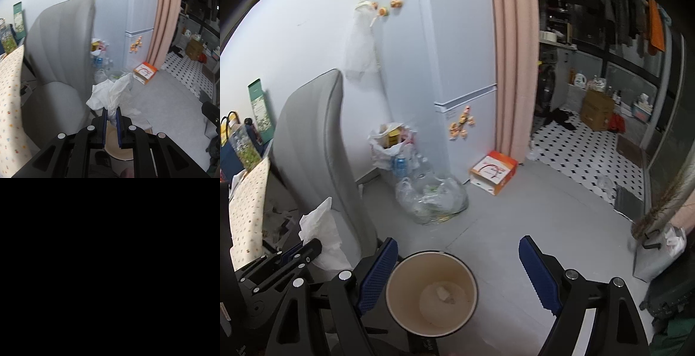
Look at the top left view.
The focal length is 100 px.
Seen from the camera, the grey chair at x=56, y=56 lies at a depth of 42.5cm.
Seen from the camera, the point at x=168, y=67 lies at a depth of 130.7cm.
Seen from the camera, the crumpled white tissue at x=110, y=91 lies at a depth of 12.7cm.
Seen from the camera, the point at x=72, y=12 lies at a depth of 25.1cm.
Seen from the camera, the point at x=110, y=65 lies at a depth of 103.4cm.
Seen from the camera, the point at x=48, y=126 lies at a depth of 37.5cm.
